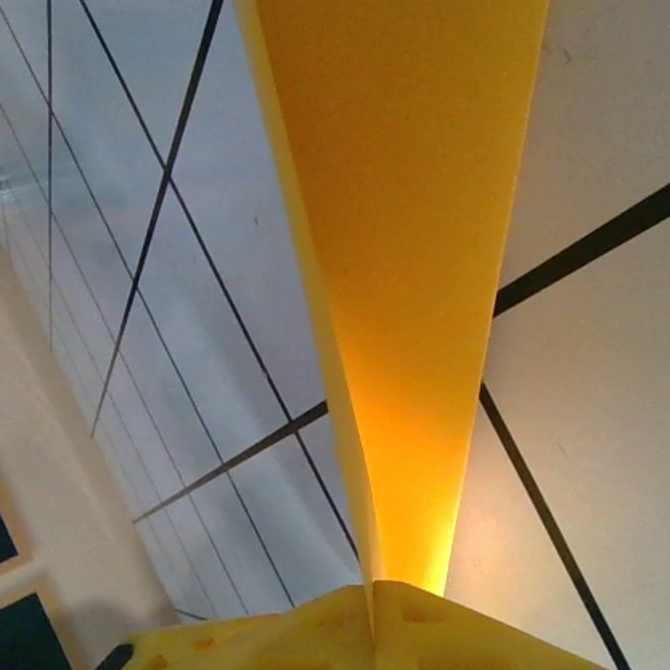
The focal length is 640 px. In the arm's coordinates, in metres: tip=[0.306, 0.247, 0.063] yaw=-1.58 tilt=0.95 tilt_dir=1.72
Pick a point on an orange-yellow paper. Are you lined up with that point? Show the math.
Orange-yellow paper: pixel (396, 92)
Going straight down, the gripper lands at: (589, 478)
Error right in the image ≈ -0.047 m
Error up in the image ≈ 0.061 m
Image right, in the arm's axes = (cos(yaw), sin(yaw)) = (cos(-1.58), sin(-1.58)) = (-0.009, -1.000)
Image up, in the arm's axes = (-sin(yaw), cos(yaw)) = (1.000, -0.009)
Move = error right · image right + error up · image up = -0.047 · (-0.009, -1.000) + 0.061 · (1.000, -0.009) = (0.061, 0.046) m
Goal = tip + move = (0.306, 0.247) + (0.061, 0.046) = (0.367, 0.293) m
Length of the move = √(0.061² + 0.046²) = 0.076 m
Lined up (within 0.02 m)? 0.076 ≥ 0.02, so no
